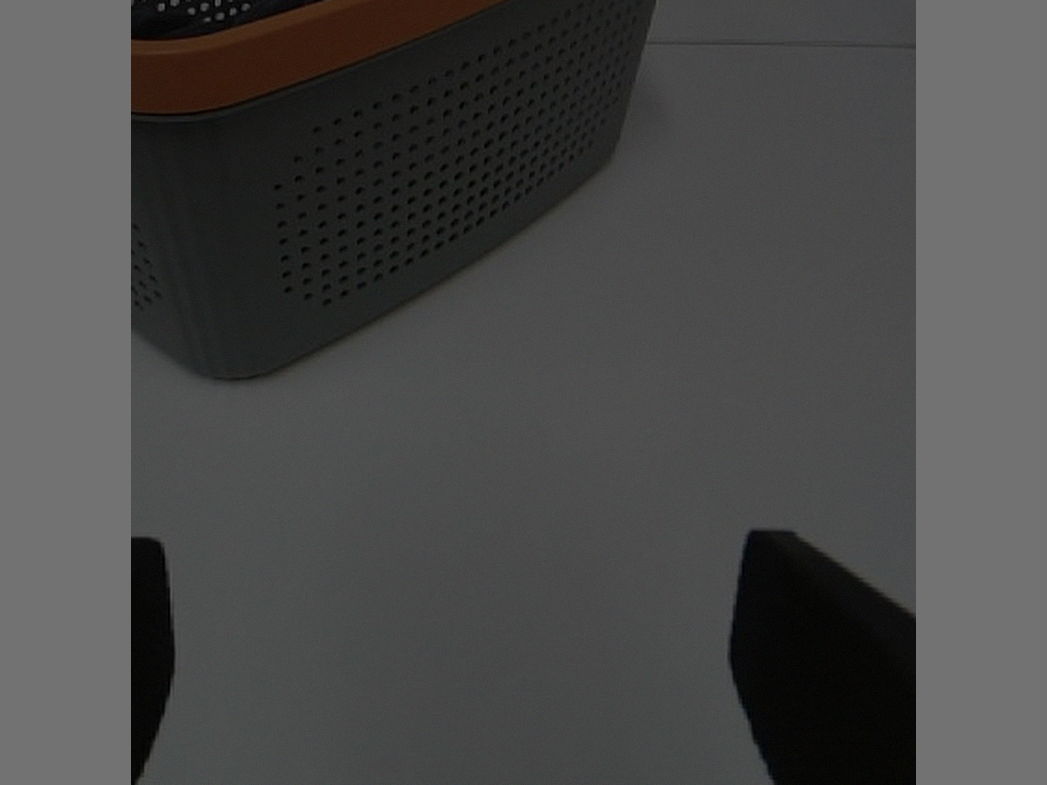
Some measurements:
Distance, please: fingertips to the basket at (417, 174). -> 341 millimeters
